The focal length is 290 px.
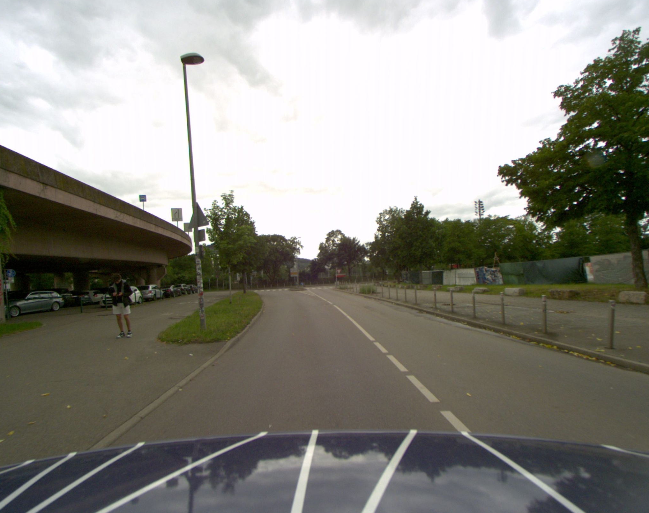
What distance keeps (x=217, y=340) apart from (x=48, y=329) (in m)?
9.09

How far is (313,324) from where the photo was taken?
1082 cm

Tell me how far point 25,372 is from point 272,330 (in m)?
6.20

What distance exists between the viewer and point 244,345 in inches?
302

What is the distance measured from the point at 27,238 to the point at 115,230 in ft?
19.9

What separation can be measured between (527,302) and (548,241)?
52.1m

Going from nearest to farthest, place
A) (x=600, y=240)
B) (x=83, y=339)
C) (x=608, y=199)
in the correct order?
(x=83, y=339)
(x=608, y=199)
(x=600, y=240)

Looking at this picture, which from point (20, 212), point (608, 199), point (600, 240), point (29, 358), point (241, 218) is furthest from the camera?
point (600, 240)

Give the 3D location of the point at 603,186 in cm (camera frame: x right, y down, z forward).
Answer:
(1047, -257, 1157)

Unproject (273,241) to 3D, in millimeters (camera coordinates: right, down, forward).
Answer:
(-13426, -3600, 76247)

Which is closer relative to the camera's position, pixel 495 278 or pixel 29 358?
pixel 29 358

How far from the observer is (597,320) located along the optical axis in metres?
8.85

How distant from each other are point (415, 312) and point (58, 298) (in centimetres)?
2268

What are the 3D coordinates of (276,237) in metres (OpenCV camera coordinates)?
(-11.75, -4.50, 70.74)

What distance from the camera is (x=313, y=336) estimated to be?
8.49 meters

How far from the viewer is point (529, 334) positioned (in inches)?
287

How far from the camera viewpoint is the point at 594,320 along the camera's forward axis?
350 inches

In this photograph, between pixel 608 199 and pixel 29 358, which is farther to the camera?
pixel 608 199

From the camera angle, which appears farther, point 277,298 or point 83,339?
point 277,298

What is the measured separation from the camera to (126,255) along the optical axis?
93.0 feet

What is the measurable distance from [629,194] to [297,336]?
14281 millimetres

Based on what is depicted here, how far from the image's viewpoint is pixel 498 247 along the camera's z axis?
2159 inches

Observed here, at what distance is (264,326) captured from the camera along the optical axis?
35.3 ft
